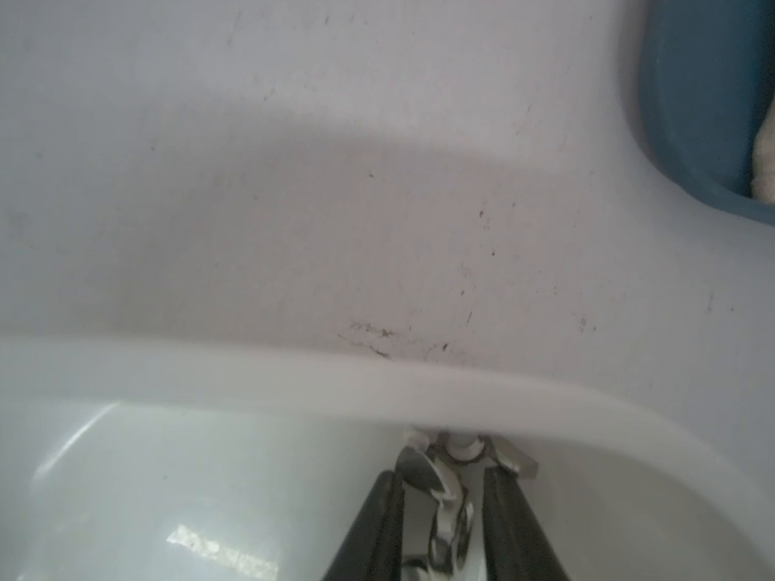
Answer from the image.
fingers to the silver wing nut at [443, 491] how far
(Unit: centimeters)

It's 1.5 centimeters.

